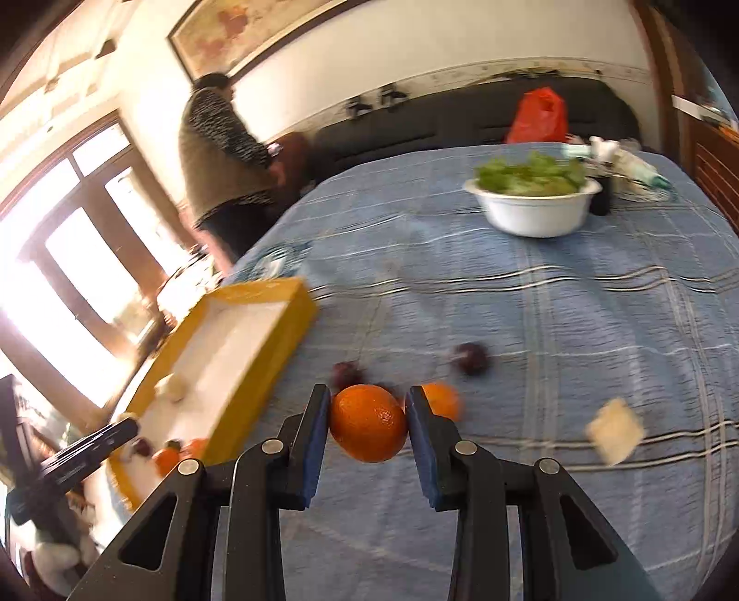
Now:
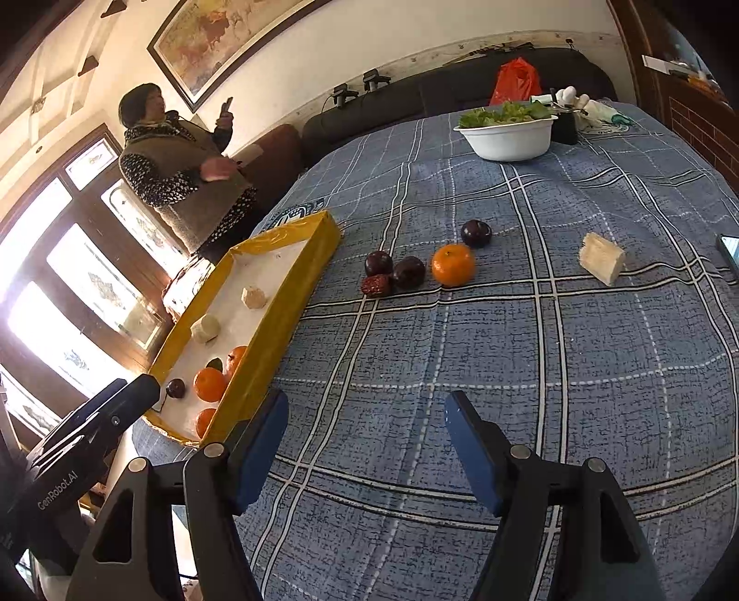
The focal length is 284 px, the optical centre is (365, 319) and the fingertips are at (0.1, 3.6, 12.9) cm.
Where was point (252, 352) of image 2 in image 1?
[210, 448]
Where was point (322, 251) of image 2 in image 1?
[289, 338]
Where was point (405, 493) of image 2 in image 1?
out of view
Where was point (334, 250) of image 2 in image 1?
[306, 329]
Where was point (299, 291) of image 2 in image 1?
[259, 387]
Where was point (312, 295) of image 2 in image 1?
[275, 387]
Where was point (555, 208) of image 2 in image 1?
[575, 326]
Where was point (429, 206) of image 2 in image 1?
[422, 292]
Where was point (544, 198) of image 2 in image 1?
[564, 306]
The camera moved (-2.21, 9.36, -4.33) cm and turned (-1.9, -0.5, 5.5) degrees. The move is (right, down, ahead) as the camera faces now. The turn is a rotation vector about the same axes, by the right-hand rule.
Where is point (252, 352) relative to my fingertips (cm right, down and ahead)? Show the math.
In image 1: (210, 448)
Lens distortion: too large to triangulate
Estimated depth ≈ 23.3 cm
Right of the camera ≈ -9.8 cm
Down from the camera ≈ 2.9 cm
From the fingertips = (right, down, depth) - fingertips = (-9.8, 2.9, 23.3) - (0.1, 3.6, 12.9) = (-9.9, -0.7, 10.4) cm
Would closing now pinch that exact spot? no
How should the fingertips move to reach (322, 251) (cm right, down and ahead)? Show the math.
In image 1: (289, 338)
Lens distortion: small
With the camera's turn undone = (289, 338) rotated by (1.9, 0.5, -5.5) degrees = (294, 336)
Shift in y = 336 - 251 = 85 px
Pixels from centre = 336 - 319 = 17 px
Depth = (focal length * move down - pixels from centre * move ahead) / shift = (284 * 9.36 - 17 * (-4.33)) / 85 = (2658.24 - (-73.61)) / 85 = 2731.85 / 85 = 32.1 cm
Right of the camera ≈ -5.0 cm
Down from the camera ≈ -7.9 cm
From the fingertips = (right, down, depth) - fingertips = (-5.0, -7.9, 32.1) - (0.1, 3.6, 12.9) = (-5.1, -11.5, 19.2) cm
Would closing now pinch that exact spot? no
